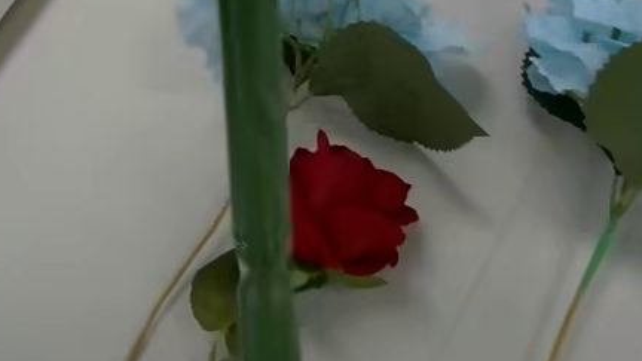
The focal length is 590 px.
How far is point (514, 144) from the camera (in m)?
0.332
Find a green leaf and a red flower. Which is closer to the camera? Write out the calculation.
Green leaf: at (382, 79), depth ≈ 31.7 cm
Red flower: at (338, 208), depth ≈ 28.5 cm
Comparison: 28.5 < 31.7
Answer: red flower
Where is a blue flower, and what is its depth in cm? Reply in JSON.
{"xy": [575, 33], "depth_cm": 26.1}
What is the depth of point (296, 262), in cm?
29.5
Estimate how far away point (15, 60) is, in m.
0.494
